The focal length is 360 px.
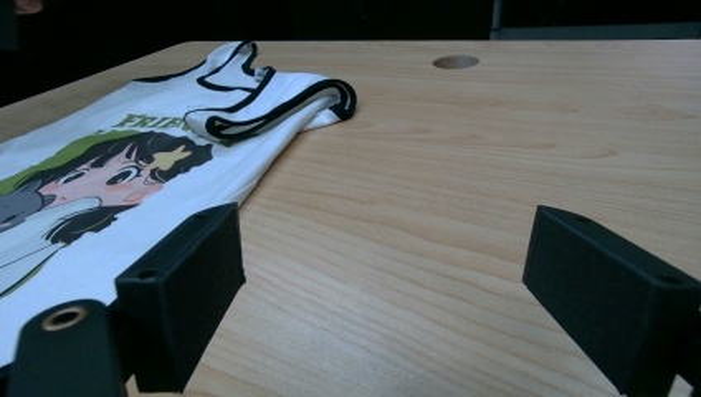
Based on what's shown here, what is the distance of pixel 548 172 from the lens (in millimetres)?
212

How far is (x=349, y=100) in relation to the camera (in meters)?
0.32

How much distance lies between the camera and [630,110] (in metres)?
0.26

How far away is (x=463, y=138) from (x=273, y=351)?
0.628 feet

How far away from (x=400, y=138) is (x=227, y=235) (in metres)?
0.20

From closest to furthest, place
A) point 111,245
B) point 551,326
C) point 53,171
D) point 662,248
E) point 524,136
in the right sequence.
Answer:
point 551,326 → point 662,248 → point 111,245 → point 524,136 → point 53,171

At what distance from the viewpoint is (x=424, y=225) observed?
0.19 metres

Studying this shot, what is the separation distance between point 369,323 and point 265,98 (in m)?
0.26

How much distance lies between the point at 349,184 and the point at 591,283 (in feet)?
0.54

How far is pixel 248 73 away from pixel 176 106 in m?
0.10

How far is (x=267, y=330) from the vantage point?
151mm

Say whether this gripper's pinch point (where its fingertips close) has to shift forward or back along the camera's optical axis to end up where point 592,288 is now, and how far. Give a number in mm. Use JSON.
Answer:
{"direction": "back", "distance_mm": 38}

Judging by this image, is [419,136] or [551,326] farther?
[419,136]

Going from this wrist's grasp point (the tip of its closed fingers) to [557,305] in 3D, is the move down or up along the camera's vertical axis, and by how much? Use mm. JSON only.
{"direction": "down", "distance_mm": 19}

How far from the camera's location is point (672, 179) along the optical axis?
0.19 metres

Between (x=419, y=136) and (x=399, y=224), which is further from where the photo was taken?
(x=419, y=136)

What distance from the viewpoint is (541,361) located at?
0.13 m

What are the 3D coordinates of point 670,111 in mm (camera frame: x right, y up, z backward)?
(224, 60, -250)

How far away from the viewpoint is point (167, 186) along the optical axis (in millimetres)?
251

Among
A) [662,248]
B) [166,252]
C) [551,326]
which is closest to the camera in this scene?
[166,252]

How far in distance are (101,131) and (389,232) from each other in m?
0.33

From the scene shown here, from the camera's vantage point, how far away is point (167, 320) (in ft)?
0.21

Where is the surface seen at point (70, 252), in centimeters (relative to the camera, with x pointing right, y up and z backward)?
(-15.9, -3.1, -20.3)

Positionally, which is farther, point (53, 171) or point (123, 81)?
point (123, 81)

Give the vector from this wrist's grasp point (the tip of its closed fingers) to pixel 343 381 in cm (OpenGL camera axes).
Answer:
(-1.1, -6.0, -1.7)

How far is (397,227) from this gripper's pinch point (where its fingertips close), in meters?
0.08

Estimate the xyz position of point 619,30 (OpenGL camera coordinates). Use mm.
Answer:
(1068, 664, -1415)
